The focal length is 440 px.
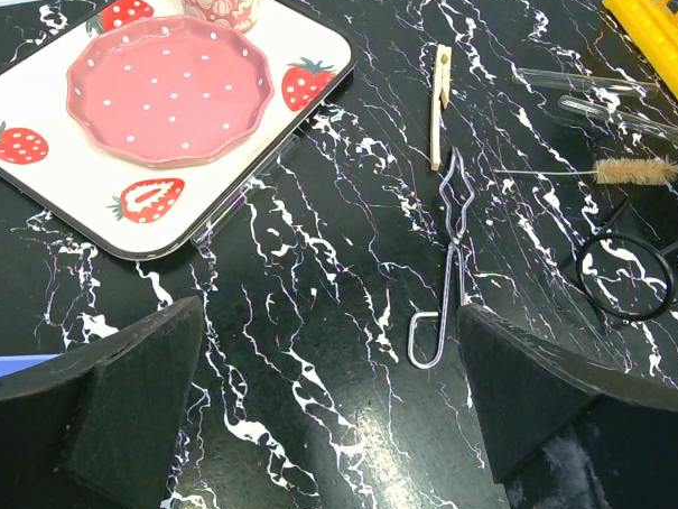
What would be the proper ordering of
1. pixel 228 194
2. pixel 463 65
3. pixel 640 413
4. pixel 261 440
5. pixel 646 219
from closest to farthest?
pixel 640 413 < pixel 261 440 < pixel 228 194 < pixel 646 219 < pixel 463 65

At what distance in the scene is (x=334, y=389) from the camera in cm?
34.4

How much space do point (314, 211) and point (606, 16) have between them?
0.526 meters

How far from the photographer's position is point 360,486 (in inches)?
12.46

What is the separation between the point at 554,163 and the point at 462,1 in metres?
0.269

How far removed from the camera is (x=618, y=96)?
53.3 centimetres

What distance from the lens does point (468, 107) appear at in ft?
1.628

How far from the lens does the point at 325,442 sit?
0.327m

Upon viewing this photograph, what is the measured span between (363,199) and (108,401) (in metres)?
0.357

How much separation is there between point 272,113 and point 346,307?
0.718 feet

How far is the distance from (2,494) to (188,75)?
458mm

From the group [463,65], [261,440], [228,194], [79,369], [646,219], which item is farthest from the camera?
[463,65]

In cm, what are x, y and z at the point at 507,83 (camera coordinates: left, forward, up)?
(-20.1, 52.0, 20.4)

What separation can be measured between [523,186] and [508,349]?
389 millimetres

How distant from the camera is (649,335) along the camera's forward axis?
397 millimetres

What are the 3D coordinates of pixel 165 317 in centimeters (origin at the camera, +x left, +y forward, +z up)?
(4.8, 12.0, -1.7)

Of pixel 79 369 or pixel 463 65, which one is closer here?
pixel 79 369

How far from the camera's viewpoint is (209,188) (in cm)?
40.2

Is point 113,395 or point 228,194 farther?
point 228,194

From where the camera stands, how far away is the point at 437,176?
1.469ft

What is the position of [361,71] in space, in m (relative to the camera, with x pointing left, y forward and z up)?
(-0.026, 0.501, 0.210)

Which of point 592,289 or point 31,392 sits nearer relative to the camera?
point 31,392

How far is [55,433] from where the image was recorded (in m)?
0.069
